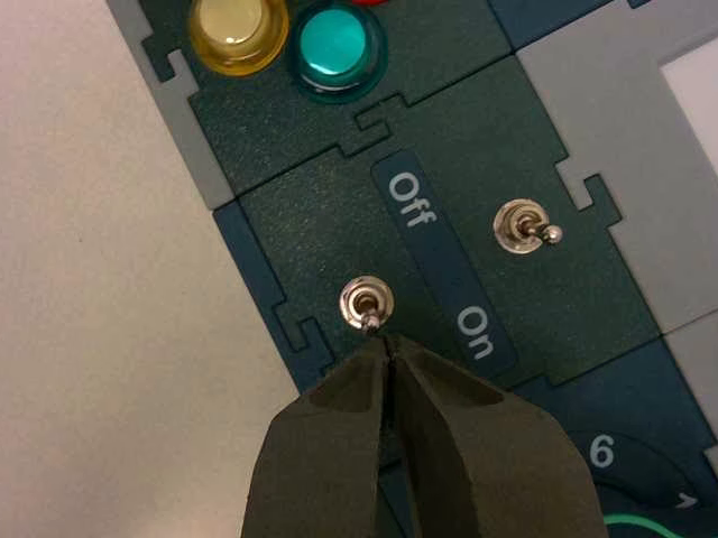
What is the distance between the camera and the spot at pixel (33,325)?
Close to 164 millimetres.
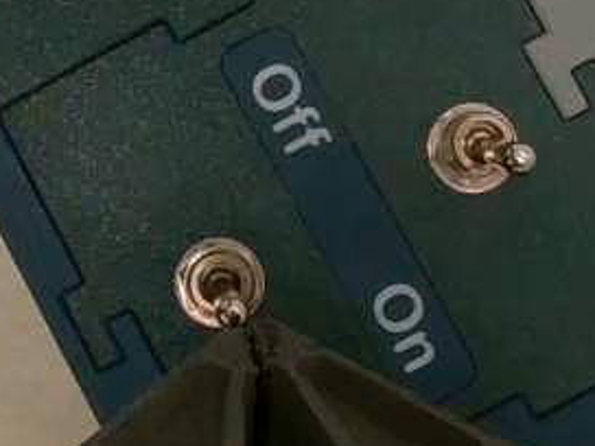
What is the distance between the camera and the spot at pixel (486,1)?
Close to 179 millimetres.
